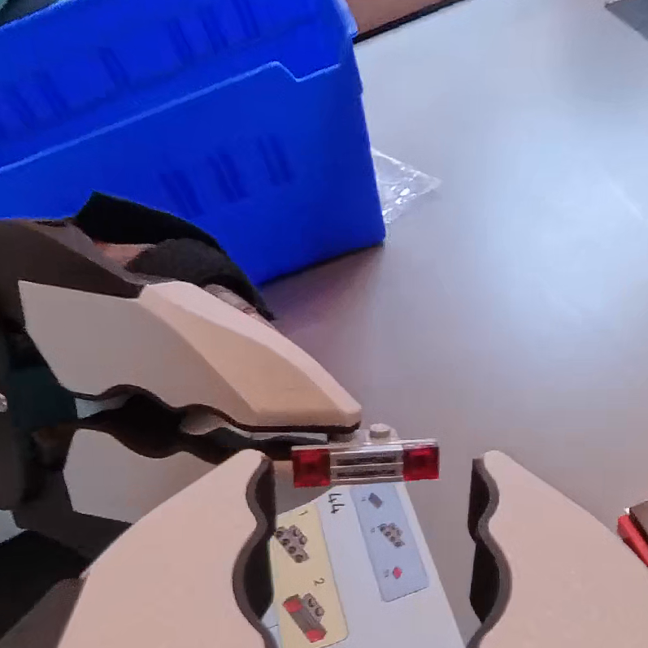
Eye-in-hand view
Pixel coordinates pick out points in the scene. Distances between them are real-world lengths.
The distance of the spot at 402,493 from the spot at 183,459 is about 11.5 centimetres.
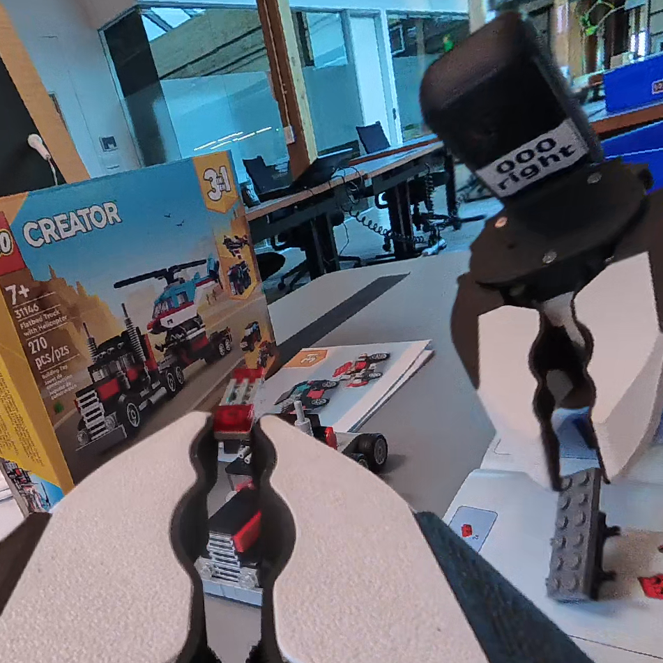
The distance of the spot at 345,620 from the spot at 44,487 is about 30.6 centimetres.
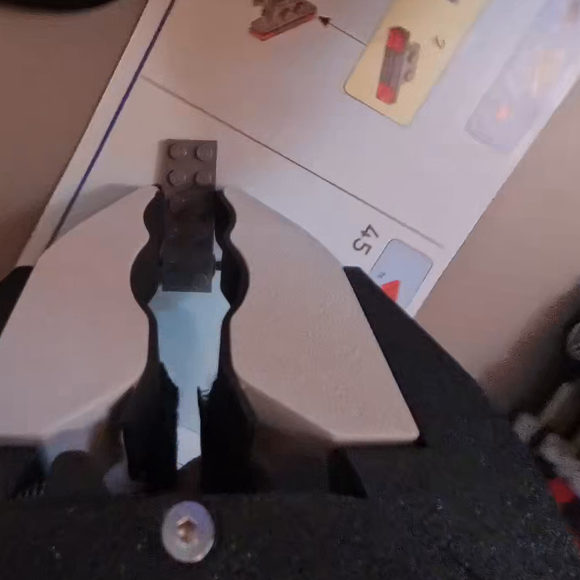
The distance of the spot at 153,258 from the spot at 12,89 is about 7.8 centimetres.
